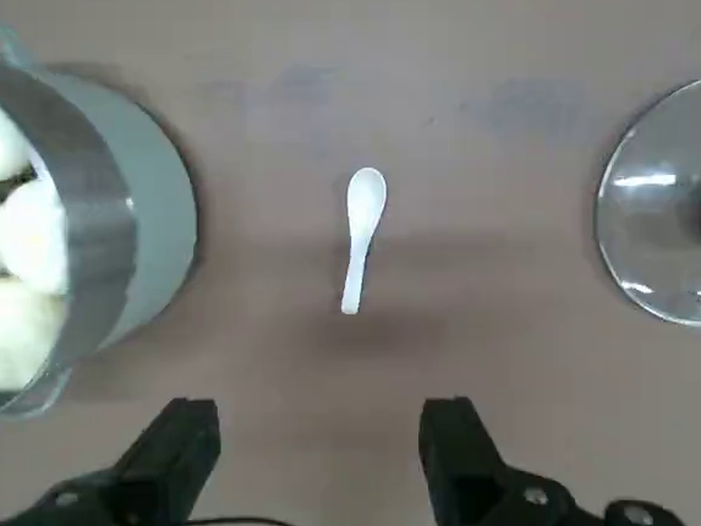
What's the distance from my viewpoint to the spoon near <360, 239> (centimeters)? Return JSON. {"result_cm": 46.2}
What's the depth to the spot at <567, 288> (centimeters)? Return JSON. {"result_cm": 47.0}
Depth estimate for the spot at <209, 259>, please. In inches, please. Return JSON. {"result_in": 18.8}
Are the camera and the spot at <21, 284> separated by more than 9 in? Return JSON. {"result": true}
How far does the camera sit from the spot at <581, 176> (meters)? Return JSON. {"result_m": 0.447}
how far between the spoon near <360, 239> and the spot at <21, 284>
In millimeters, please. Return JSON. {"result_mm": 275}
